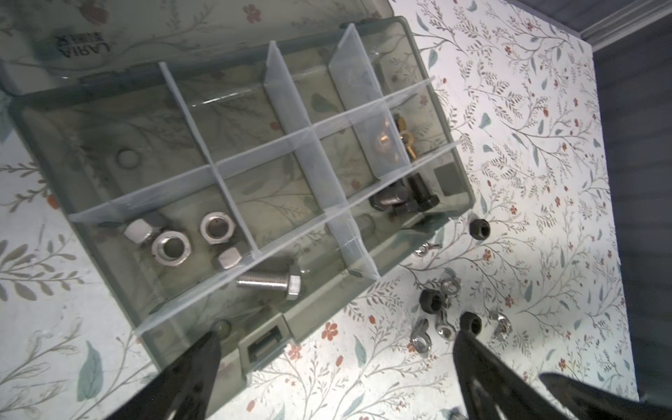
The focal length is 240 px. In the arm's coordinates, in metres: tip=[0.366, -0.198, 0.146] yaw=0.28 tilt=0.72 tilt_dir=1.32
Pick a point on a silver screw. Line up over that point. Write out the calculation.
Silver screw: pixel (271, 282)
Going straight down, the gripper lands at: (282, 293)
Gap right in the picture ≈ -0.009 m
Gap up in the picture ≈ 0.009 m
Picture right, in the arm's axes = (cos(yaw), sin(yaw)) = (cos(0.28), sin(0.28)) = (0.961, 0.276)
Picture up, in the arm's axes = (-sin(yaw), cos(yaw)) = (-0.276, 0.961)
Move = gap right × picture right + gap up × picture up = -0.009 × (0.961, 0.276) + 0.009 × (-0.276, 0.961) = (-0.011, 0.006) m
Target = tip + move = (0.366, -0.198) + (-0.011, 0.006) = (0.355, -0.192) m
Length of the move = √((-0.011)² + 0.006²) = 0.013 m
Lined up before the move (within 0.02 m)? 0.013 < 0.02, so yes
